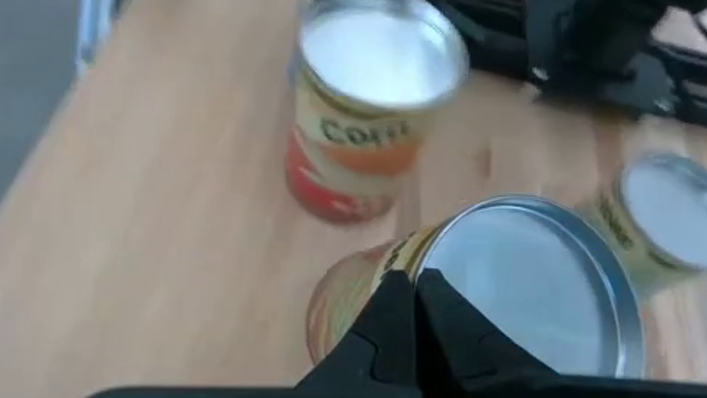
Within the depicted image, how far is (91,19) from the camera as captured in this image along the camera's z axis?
0.925 feet

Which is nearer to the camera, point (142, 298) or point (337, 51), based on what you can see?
point (337, 51)

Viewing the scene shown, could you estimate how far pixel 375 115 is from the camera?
16.6 cm

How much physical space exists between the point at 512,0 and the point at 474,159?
164 mm

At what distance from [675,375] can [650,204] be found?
13.0cm

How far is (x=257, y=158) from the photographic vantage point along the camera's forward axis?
0.815 ft

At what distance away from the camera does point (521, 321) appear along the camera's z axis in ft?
0.402

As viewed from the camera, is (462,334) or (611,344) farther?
(611,344)

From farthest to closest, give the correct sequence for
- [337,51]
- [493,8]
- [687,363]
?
[493,8]
[687,363]
[337,51]

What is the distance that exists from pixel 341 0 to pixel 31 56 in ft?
4.434

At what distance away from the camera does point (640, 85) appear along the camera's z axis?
0.375 metres

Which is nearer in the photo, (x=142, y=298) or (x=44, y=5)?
(x=142, y=298)

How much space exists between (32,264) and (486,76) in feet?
1.067

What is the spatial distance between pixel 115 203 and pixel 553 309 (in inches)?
7.65

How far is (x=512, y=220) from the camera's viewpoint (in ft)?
0.426

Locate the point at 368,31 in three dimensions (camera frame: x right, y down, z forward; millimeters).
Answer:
(5, -59, 169)

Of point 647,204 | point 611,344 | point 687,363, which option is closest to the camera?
point 611,344

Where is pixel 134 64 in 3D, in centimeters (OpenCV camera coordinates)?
(-12.2, -7.5, 26.4)

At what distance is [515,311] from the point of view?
0.403 ft

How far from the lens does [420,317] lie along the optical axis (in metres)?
0.084

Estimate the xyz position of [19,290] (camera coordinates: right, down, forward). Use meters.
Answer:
(-0.141, 0.039, 0.196)

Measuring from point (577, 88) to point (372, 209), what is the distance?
0.230 m

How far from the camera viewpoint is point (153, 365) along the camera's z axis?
0.191m
